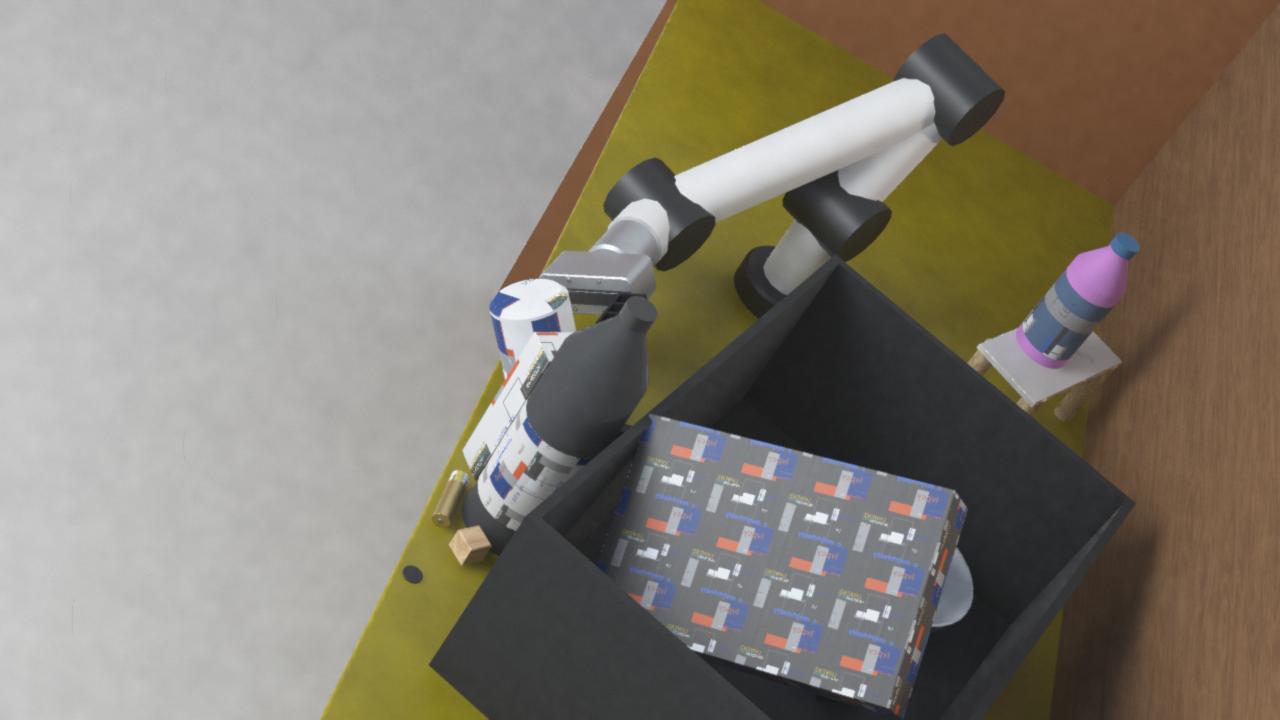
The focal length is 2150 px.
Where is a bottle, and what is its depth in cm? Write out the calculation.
Pixel: (564, 421)
Endpoints: (528, 399), (603, 449)
Span in pixels = √((603 − 528)² + (449 − 399)²) = 90 px
Physical span ≈ 8.2 cm
Distance = focal length × physical span / span in pixels = 2150 × 8.2 / 90 = 195.9 cm
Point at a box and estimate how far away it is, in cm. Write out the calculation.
Pixel: (784, 561)
Endpoints: (615, 511), (937, 607)
Span in pixels = √((937 − 615)² + (607 − 511)²) = 336 px
Physical span ≈ 29.9 cm
Distance = focal length × physical span / span in pixels = 2150 × 29.9 / 336 = 191.3 cm
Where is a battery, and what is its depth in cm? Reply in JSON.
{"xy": [450, 499], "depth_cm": 205.4}
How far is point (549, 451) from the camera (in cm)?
196.3
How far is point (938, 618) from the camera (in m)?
2.237
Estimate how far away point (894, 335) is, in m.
2.246
